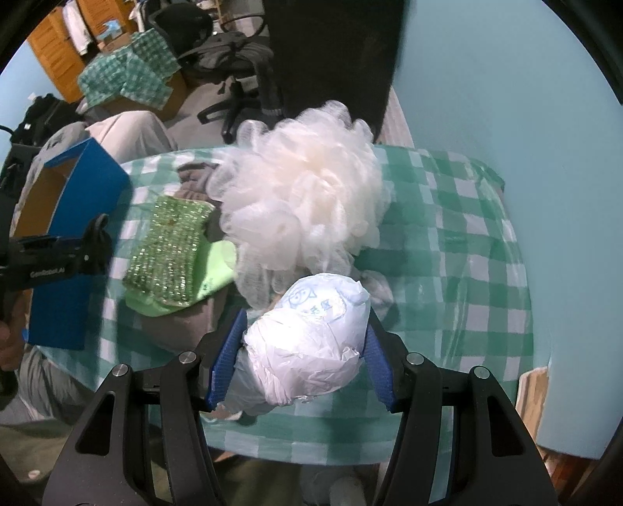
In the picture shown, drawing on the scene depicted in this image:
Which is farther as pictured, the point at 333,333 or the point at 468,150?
the point at 468,150

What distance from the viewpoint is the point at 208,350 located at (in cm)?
7.8

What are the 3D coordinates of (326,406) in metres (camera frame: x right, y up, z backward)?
(0.025, -0.152, -0.202)

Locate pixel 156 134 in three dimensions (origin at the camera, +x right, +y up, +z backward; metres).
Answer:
(-0.771, 0.630, -0.999)

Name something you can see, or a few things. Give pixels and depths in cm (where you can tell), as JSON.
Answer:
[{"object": "light green cloth", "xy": [218, 265], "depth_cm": 21.7}, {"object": "crumpled white plastic bag", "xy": [315, 335], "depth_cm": 8.8}, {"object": "teal wall", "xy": [506, 117]}, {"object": "pouf", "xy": [304, 195], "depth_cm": 15.1}]

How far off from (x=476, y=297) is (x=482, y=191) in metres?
0.158

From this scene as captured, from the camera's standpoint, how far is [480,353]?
7.82 inches

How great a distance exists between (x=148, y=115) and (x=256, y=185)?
4.222 ft

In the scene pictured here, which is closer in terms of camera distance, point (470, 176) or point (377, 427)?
point (377, 427)

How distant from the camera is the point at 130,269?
202mm

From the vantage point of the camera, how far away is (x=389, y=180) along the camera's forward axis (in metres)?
0.282

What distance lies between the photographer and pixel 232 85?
1.151 metres

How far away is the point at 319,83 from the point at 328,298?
41.22 inches

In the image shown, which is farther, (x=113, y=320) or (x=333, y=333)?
(x=113, y=320)

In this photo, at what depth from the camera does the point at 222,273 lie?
21.4 centimetres

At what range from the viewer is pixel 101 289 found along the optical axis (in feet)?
0.865

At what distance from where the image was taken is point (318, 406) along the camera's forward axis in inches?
7.96

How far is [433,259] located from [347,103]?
0.975 meters
